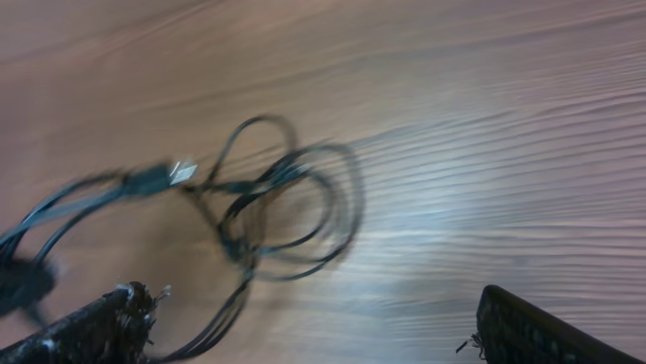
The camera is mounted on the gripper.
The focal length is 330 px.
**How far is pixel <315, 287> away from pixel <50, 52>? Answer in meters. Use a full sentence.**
The real-world distance between pixel <315, 287> and pixel <50, 52> is approximately 0.669 meters.

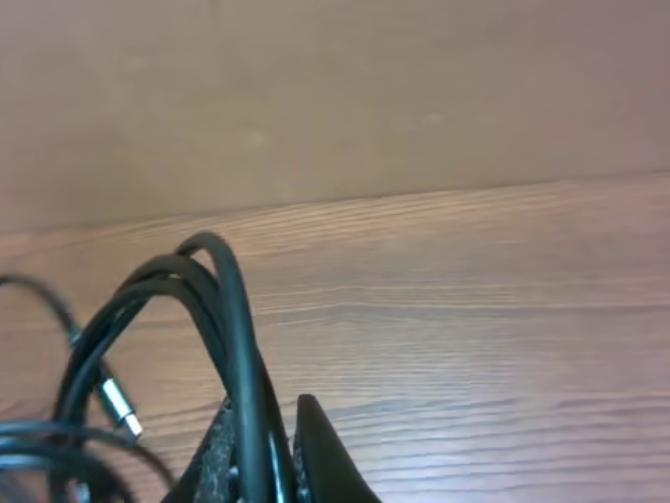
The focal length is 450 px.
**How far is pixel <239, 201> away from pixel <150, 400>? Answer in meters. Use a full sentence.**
The real-world distance between pixel <239, 201> and pixel <150, 400> is approximately 0.267 meters.

